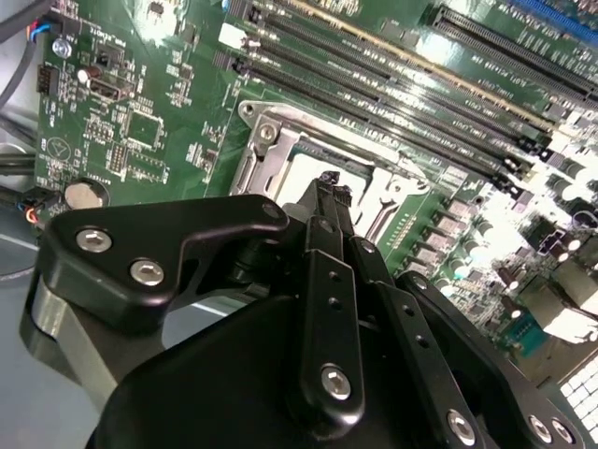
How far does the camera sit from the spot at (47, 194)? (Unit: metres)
0.197
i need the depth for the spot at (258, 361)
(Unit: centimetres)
6.9
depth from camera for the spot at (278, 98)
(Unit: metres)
0.172
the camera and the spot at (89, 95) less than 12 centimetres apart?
no
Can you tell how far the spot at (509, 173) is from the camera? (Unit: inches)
6.9
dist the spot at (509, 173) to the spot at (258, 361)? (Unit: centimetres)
15.8
